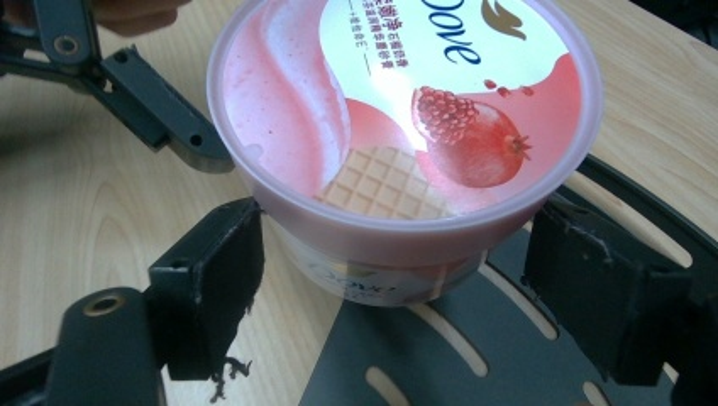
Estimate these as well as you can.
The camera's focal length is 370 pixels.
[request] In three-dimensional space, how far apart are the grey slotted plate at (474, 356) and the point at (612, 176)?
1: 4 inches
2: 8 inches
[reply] 1
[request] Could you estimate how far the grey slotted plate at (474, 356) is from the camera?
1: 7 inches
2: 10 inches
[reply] 1
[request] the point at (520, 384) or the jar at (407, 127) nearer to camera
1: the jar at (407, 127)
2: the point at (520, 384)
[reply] 1
